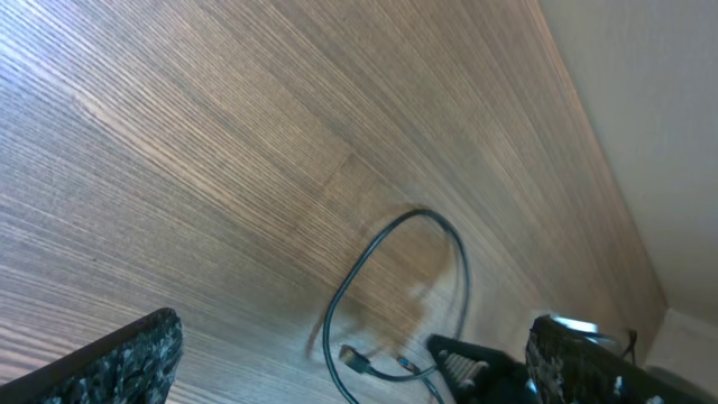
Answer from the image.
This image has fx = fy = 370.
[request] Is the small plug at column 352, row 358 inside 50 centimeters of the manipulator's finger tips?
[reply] Yes.
